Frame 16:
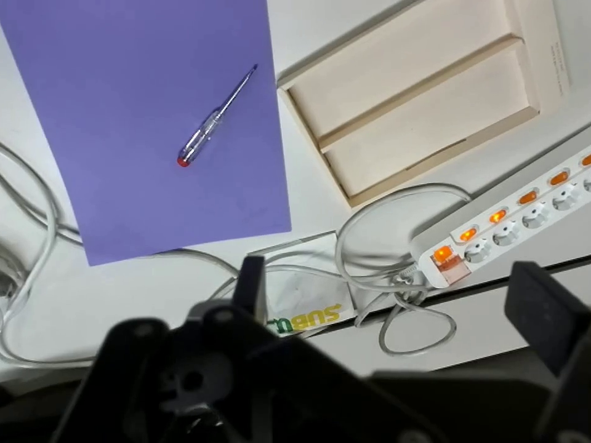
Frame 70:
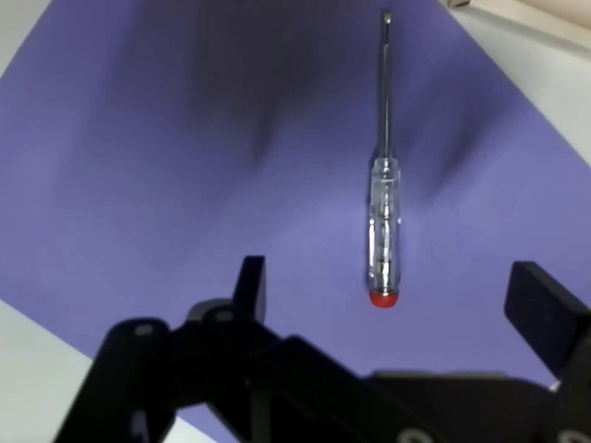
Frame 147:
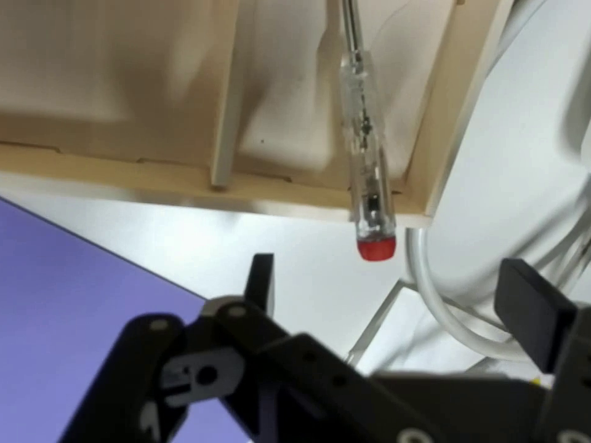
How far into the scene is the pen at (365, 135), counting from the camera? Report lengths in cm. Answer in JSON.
{"answer_cm": 15.8}
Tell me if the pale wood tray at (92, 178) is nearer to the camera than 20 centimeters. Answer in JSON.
{"answer": true}
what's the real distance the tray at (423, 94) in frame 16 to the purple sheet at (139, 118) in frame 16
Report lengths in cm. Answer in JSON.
{"answer_cm": 31.7}
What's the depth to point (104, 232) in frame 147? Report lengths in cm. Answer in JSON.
{"answer_cm": 18.4}
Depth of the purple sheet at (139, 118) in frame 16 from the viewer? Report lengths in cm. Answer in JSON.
{"answer_cm": 50.4}
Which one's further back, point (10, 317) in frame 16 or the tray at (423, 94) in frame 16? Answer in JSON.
{"answer": "point (10, 317) in frame 16"}
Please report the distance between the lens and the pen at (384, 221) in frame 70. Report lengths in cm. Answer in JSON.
{"answer_cm": 22.8}
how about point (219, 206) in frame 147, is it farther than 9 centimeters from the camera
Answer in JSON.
{"answer": true}
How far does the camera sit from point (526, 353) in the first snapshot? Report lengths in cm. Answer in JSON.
{"answer_cm": 76.7}
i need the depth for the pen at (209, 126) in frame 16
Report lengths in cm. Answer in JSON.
{"answer_cm": 51.5}
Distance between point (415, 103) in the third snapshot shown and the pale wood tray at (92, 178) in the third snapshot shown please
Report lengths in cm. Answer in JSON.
{"answer_cm": 12.9}
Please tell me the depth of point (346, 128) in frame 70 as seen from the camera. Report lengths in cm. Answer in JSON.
{"answer_cm": 21.7}
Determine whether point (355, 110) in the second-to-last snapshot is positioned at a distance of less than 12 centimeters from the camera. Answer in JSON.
{"answer": false}
